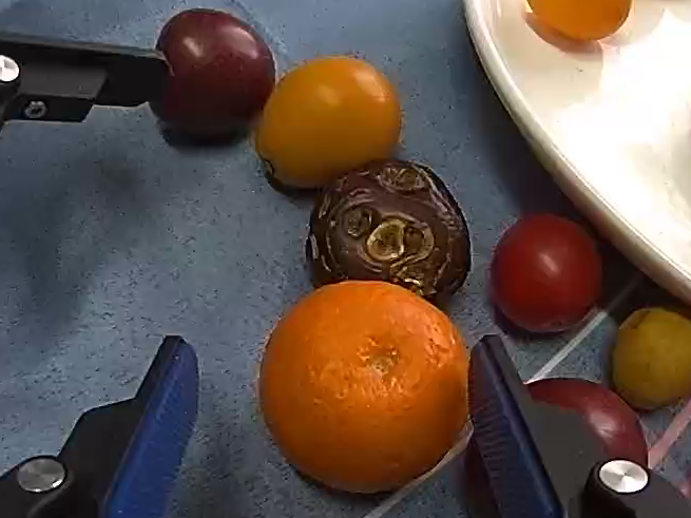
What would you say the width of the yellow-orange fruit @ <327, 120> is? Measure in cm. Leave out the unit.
4.1
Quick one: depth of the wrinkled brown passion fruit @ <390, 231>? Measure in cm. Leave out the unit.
15.8
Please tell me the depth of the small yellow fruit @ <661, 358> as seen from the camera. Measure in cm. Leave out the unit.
14.0
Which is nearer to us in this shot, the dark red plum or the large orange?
large orange
